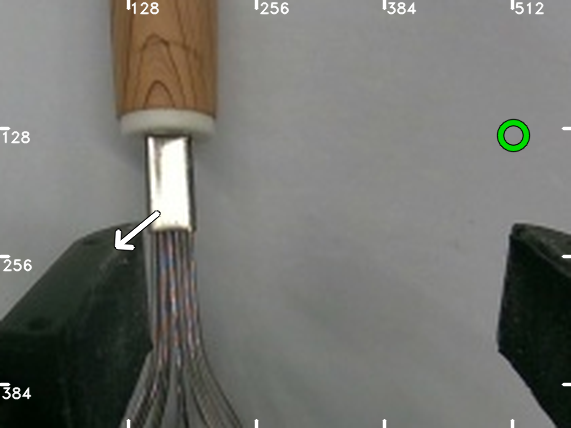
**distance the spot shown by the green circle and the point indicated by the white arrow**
Approximately 10.3 centimeters.

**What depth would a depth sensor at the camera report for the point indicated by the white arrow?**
Approximately 9.2 centimeters.

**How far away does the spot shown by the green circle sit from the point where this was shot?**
Approximately 14.7 centimeters.

